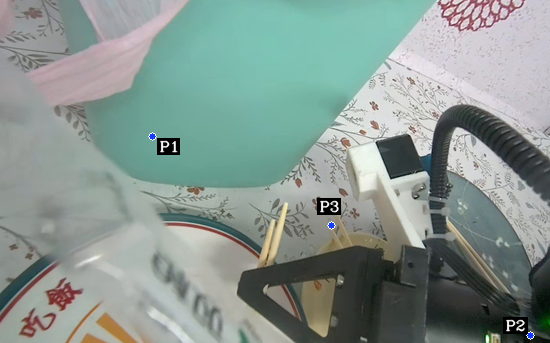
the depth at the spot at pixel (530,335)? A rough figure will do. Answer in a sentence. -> Along the camera's viewing axis, the spot at pixel (530,335) is 13cm out.
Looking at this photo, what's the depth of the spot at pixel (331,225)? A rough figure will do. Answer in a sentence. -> The estimated depth of the spot at pixel (331,225) from the camera is 30cm.
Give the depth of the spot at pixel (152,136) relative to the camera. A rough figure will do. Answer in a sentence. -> The z-distance from the camera to the spot at pixel (152,136) is 20cm.
